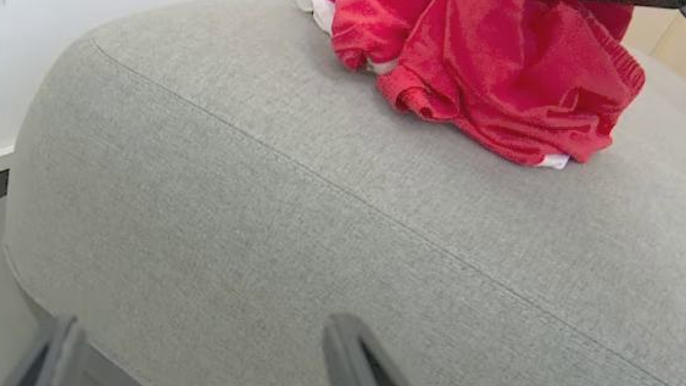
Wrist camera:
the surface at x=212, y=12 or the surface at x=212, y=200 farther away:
surface at x=212, y=12
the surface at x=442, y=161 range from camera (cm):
40.9
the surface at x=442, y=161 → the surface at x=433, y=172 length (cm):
1.5
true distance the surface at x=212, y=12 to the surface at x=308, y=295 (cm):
25.4
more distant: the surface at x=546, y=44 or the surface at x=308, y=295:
surface at x=546, y=44
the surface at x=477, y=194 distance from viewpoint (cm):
39.6
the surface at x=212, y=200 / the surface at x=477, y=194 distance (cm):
16.2
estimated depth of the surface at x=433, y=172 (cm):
39.8
